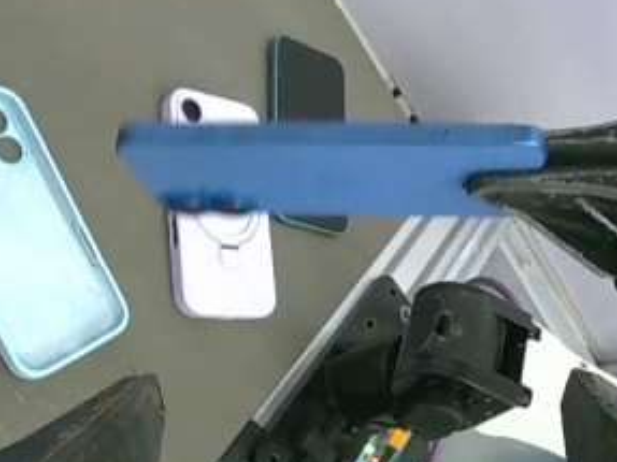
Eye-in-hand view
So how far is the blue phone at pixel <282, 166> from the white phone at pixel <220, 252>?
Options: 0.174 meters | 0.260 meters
0.260 meters
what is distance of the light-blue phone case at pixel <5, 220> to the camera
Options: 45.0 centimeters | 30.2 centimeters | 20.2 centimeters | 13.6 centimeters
45.0 centimeters
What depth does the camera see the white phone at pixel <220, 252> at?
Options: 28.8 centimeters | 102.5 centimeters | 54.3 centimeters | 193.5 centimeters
54.3 centimeters
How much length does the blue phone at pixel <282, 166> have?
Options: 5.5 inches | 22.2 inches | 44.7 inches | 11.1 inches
5.5 inches
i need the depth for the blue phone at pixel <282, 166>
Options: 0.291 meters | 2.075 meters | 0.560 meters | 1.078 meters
0.291 meters
